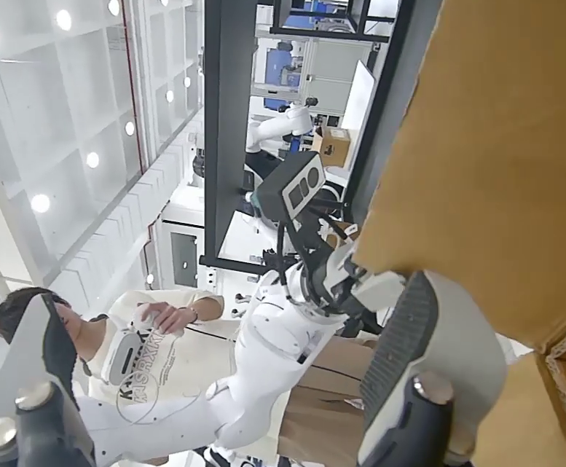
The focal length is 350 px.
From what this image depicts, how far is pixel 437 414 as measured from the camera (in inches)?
2.67

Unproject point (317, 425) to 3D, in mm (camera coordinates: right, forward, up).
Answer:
(81, 833, -472)

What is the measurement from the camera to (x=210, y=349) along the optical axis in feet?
3.013

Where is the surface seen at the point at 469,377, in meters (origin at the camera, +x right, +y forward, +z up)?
(0.040, 0.077, -0.031)

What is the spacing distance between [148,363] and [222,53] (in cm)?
76.8

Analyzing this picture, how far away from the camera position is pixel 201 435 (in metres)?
0.529

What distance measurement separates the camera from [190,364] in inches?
34.95

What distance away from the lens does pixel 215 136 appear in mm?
635

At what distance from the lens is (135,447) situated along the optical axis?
1.636 ft

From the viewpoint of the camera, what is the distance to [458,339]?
8.0 cm

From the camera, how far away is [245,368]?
0.471 metres

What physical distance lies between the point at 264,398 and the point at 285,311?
0.182m

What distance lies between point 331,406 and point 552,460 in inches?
29.32

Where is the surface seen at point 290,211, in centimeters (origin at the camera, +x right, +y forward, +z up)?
(0.4, 31.1, 1.6)

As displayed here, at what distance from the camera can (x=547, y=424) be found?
0.607 ft
